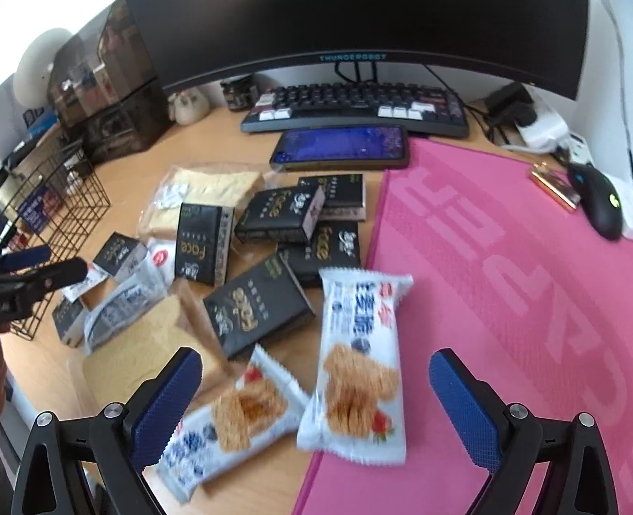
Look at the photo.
### Say the depth of the pink mat located at column 522, row 328. In cm, please.
15.7

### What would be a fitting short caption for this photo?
Snacks and boxes on a cluttered desk

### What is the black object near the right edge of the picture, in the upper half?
It is a computer mouse.

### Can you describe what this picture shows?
Two gripper jaws reach over a wooden desk holding wrapped snacks, small black boxes, a phone, a keyboard, a mouse and a pink mat, with a monitor behind them.

